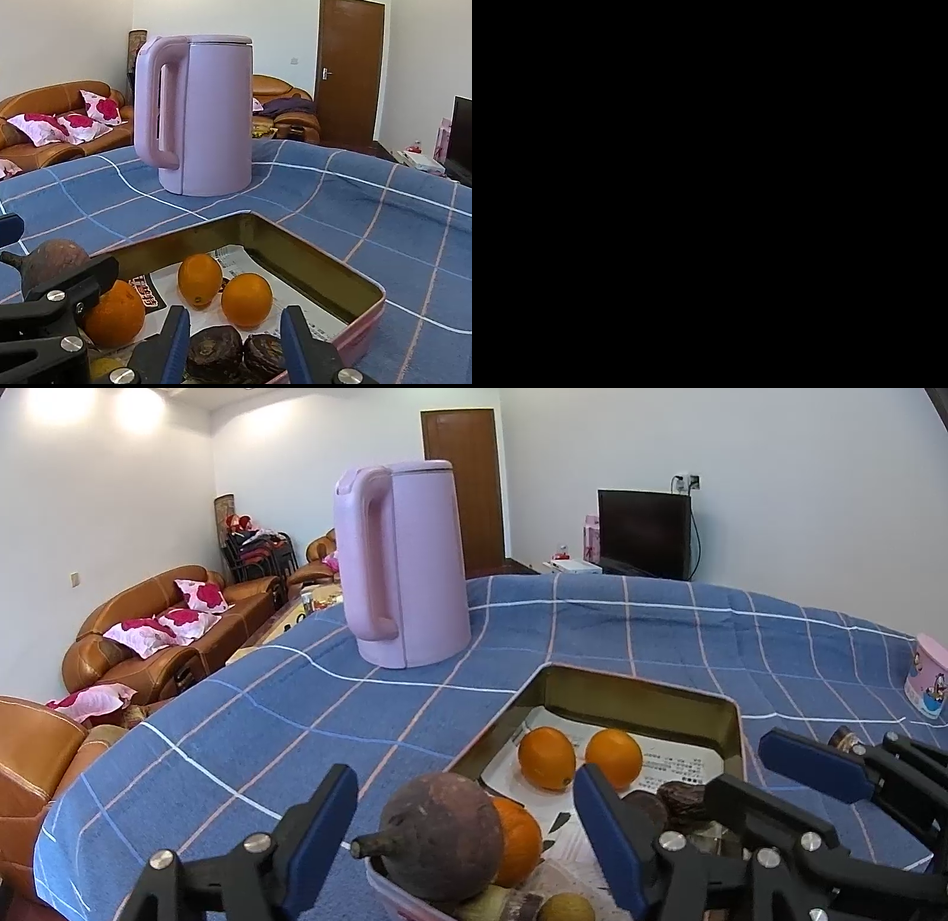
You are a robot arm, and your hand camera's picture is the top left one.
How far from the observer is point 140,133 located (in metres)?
0.360

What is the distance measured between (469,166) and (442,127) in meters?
0.589

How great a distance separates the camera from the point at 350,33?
3708 millimetres

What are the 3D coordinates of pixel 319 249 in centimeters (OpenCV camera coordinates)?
(6.0, 4.1, 22.4)

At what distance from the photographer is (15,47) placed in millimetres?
2200

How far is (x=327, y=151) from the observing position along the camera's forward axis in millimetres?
453

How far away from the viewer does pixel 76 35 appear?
3.001 m

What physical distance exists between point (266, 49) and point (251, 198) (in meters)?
4.031

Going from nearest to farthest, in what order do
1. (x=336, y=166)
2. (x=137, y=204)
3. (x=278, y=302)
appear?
(x=278, y=302)
(x=137, y=204)
(x=336, y=166)

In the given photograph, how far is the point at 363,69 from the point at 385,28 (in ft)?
2.304

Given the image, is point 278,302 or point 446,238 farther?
point 446,238

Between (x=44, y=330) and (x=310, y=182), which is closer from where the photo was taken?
(x=44, y=330)

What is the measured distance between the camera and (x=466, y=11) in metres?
1.629

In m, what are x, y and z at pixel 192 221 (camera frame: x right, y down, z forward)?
(-0.048, 0.031, 0.352)

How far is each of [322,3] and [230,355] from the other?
14.672 ft

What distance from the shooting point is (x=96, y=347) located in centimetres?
17.7

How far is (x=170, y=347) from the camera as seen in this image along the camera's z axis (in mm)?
86

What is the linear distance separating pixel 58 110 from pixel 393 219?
9.493 ft

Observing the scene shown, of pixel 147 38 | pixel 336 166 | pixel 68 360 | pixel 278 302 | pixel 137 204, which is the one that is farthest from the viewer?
pixel 147 38

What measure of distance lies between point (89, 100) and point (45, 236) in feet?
9.566

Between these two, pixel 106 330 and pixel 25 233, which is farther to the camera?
pixel 25 233

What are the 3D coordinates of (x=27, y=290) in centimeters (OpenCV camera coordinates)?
(-11.4, 5.0, 14.2)

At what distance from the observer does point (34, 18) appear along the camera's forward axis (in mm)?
2336
